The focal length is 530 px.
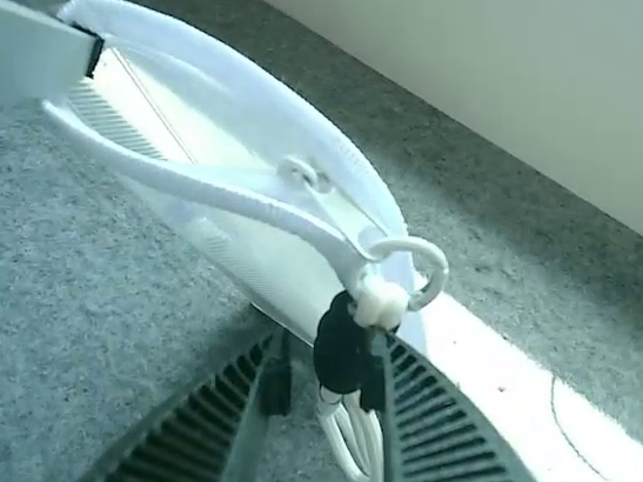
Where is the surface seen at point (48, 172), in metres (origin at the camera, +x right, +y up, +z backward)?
(-0.188, 0.047, -0.368)

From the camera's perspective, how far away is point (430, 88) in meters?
0.491

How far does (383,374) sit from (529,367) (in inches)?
10.06

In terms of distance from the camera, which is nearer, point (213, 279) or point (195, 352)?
point (195, 352)

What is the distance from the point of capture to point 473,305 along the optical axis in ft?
1.164

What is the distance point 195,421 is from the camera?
0.094 meters

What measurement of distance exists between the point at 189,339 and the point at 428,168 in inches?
9.50

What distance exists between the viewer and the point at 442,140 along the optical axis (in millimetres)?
465

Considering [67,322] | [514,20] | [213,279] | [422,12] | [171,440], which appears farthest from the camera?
[422,12]

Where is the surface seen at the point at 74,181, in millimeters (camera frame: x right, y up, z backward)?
(-169, 41, -366)

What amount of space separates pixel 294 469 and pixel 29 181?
0.257 m

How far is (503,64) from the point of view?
43.3cm

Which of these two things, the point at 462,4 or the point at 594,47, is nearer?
the point at 594,47

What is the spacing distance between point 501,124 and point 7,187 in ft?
1.265

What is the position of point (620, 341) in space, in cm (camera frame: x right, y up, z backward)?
(20.1, -6.8, -35.5)

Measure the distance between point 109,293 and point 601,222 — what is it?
14.67 inches

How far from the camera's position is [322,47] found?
531mm

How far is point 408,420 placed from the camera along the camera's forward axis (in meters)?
0.095

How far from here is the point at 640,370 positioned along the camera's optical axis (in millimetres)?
342

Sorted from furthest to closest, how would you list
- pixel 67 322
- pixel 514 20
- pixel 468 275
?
pixel 514 20 > pixel 468 275 > pixel 67 322

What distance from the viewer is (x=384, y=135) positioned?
456 mm

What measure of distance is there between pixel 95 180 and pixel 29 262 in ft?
0.250

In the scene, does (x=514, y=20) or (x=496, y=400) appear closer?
(x=496, y=400)
